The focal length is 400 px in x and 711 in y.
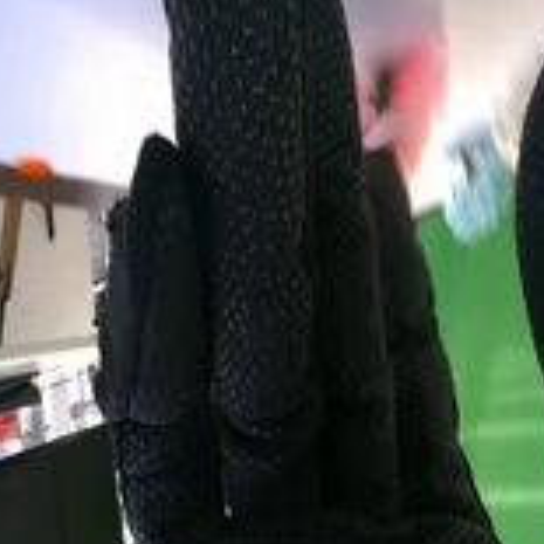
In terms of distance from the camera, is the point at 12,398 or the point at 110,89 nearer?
the point at 110,89

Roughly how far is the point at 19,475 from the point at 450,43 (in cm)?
82.0

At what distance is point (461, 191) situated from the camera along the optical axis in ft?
0.770

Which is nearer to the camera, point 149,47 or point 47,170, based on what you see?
point 149,47

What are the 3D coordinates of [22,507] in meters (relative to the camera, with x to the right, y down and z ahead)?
(-0.438, 0.235, 0.734)

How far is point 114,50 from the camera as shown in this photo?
13.4cm

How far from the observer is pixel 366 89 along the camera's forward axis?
0.538 ft

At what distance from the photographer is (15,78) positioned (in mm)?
137

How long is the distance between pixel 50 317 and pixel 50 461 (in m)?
1.187

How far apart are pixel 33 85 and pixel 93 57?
0.88 inches

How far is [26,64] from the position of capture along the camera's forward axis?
0.133 meters

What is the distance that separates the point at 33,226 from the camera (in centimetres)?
185.4

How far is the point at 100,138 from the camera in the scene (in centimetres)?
17.0

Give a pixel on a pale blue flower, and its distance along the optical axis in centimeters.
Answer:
(479, 184), 22.7 centimeters

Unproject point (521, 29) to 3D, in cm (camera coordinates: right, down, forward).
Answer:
(10.3, -5.7, 15.6)

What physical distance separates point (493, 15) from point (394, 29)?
0.135 feet

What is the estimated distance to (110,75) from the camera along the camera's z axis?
14.2 cm
